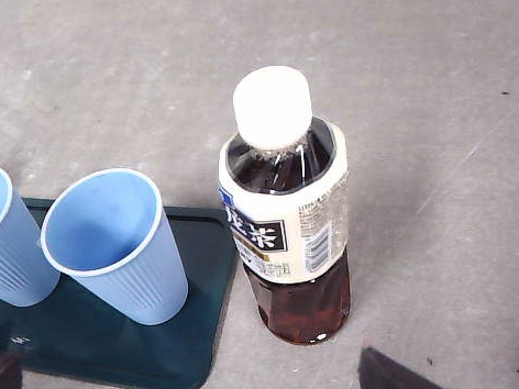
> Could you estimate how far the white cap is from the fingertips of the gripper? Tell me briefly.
approx 124 mm
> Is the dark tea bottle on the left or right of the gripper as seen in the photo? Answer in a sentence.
I'd say right.
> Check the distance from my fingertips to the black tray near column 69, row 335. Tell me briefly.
approx 299 mm
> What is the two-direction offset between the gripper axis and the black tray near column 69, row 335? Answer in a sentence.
Shift 98 mm to the left and 141 mm down.
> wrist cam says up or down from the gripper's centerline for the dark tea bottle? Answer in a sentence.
That's a move up.
